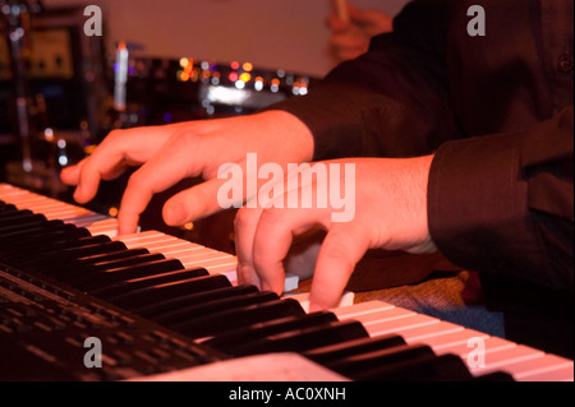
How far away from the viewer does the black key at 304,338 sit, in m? 0.718
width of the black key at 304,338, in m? 0.012
